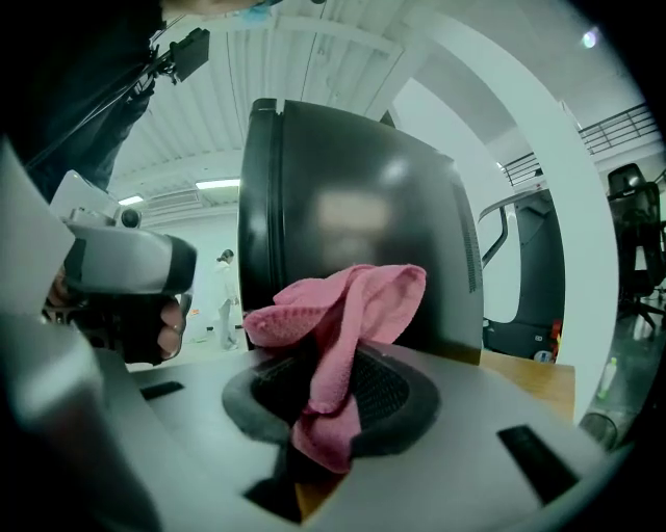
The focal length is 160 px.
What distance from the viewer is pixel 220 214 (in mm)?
3123

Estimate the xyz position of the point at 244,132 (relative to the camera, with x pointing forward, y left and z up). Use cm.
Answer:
(155.2, 112.0, 170.1)

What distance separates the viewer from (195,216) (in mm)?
2718

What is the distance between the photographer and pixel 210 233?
9.981ft

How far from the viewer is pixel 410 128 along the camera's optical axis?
1.139 metres

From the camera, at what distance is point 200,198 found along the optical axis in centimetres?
247.6

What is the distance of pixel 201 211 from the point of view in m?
2.721

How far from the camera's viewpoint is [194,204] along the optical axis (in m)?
2.524

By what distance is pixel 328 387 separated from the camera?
8.3 cm

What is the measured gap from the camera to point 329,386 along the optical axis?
84mm

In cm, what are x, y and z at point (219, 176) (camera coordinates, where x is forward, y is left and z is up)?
(222.2, 194.5, 151.8)
